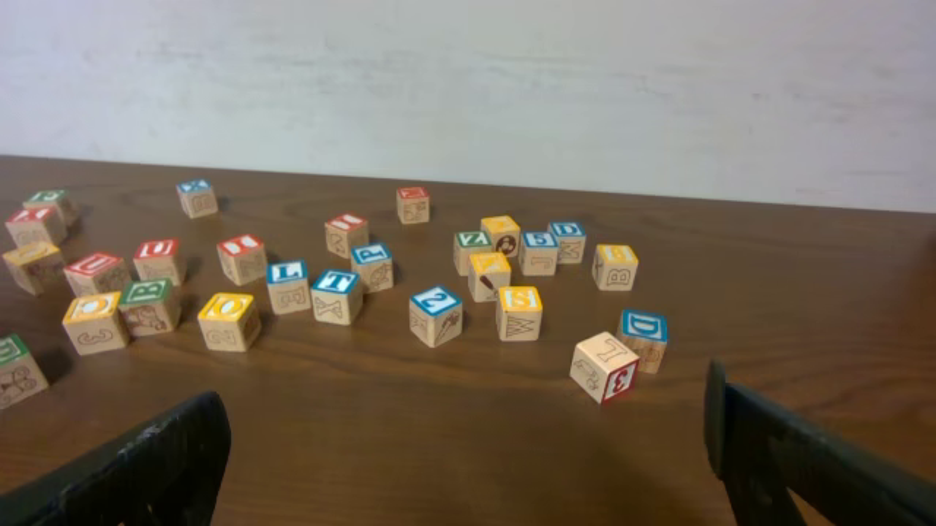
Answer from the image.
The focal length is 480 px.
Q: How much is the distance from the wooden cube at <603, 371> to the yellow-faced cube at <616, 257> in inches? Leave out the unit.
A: 5.4
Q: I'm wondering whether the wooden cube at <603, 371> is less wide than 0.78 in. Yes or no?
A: No.
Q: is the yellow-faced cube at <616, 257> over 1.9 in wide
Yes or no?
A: No.
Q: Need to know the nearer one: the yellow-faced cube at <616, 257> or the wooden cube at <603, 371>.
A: wooden cube
